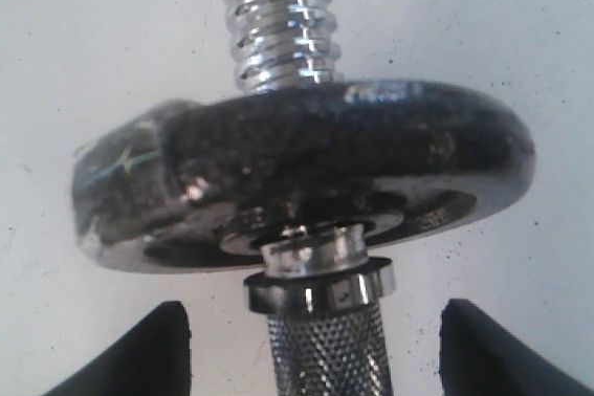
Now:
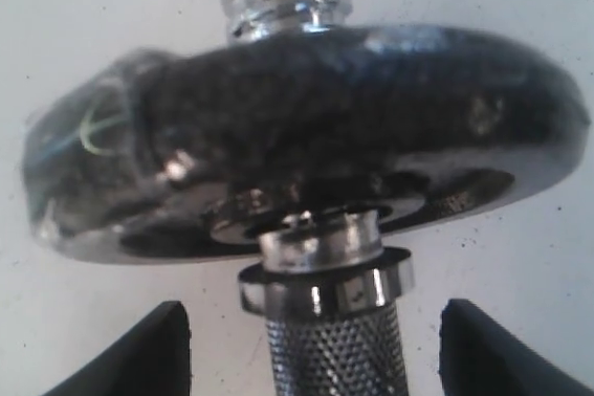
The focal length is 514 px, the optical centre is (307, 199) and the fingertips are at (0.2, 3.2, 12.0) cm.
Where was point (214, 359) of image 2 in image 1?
[221, 361]
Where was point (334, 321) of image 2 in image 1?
[325, 318]
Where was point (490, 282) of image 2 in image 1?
[474, 290]
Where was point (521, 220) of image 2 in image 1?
[500, 234]
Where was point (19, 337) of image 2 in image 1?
[47, 341]
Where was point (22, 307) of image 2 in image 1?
[51, 313]
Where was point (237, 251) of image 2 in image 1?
[242, 262]
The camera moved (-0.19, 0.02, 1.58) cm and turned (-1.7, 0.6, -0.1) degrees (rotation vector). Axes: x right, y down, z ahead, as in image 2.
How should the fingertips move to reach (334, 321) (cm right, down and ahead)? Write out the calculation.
Match in image 1: (325, 318)
Lens distortion: small
Corrected for the turn = (325, 318) rotated by (1.7, -0.6, 0.1) degrees = (319, 302)
Parallax in y = 302 - 321 = -19 px
Pixels from centre = 302 - 199 = 103 px
Depth = (focal length * move down - pixels from centre * move ahead) / parallax = (514 * 0.02 - 103 * 1.58) / (-19) = (10.28 - 162.74) / (-19) = -152.46 / (-19) = 8.0 cm
Right of the camera = (x - centre x) * depth / focal length = (334 - 307) * 8.0 / 514 = 0.4 cm
Down from the camera = (y - centre y) * depth / focal length = (321 - 199) * 8.0 / 514 = 1.9 cm
From the fingertips = (right, down, depth) - fingertips = (0.4, 1.9, 8.0) - (0.2, 3.2, 12.0) = (0.2, -1.3, -4.0) cm
If I closed now, would that point be between the fingertips? no
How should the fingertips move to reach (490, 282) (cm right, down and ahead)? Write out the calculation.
Match in image 1: (474, 290)
Lens distortion: small
Corrected for the turn = (474, 290) rotated by (1.7, -0.6, 0.1) degrees = (467, 274)
Parallax in x = 467 - 490 = -23 px
Pixels from centre = 467 - 307 = 160 px
Depth = (focal length * move right - pixels from centre * move ahead) / parallax = (514 * (-0.19) - 160 * 1.58) / (-23) = (-97.66 - 252.8) / (-23) = -350.46 / (-23) = 15.2 cm
Right of the camera = (x - centre x) * depth / focal length = (490 - 307) * 15.2 / 514 = 5.4 cm
Down from the camera = (y - centre y) * depth / focal length = (282 - 199) * 15.2 / 514 = 2.5 cm
From the fingertips = (right, down, depth) - fingertips = (5.4, 2.5, 15.2) - (0.2, 3.2, 12.0) = (5.2, -0.7, 3.2) cm
If I closed now, would that point be between the fingertips? no
